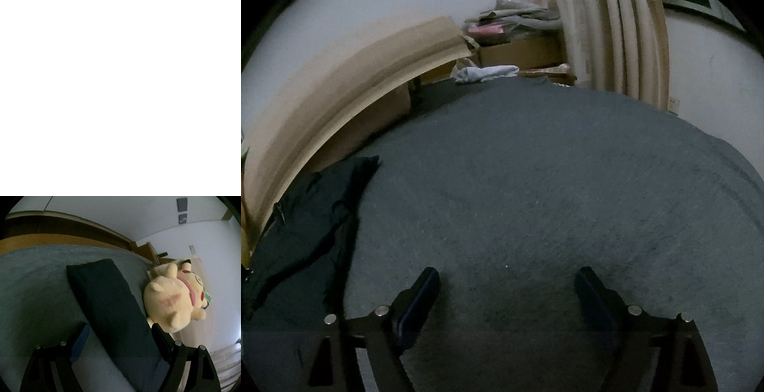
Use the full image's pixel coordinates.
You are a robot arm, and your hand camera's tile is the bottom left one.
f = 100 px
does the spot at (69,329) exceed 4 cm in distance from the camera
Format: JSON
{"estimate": true}
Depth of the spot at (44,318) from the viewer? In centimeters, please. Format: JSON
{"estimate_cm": 7.7}
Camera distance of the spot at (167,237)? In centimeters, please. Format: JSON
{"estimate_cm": 143.1}
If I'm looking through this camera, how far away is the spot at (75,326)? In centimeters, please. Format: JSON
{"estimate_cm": 10.6}
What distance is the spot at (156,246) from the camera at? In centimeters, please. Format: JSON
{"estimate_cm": 161.7}
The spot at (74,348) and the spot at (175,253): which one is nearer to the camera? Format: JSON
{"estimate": "spot at (74,348)"}
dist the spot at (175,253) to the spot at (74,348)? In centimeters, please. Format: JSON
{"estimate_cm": 195.0}
